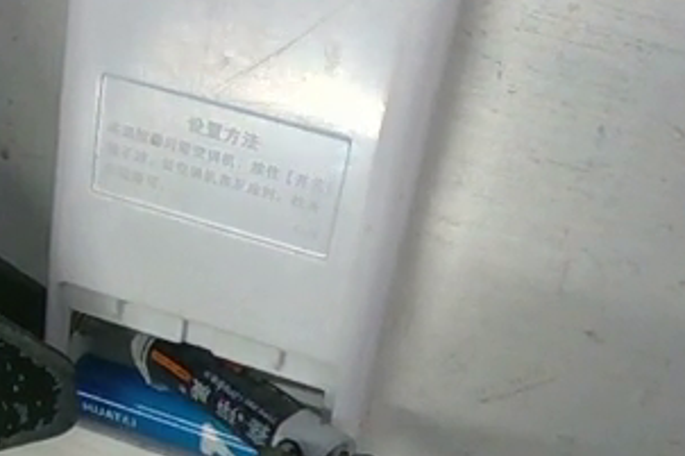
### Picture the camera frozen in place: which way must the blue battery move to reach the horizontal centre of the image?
right

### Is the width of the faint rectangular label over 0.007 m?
yes

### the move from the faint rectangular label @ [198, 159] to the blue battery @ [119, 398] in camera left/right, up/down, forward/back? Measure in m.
0.016 left; 0.035 down; 0.023 forward

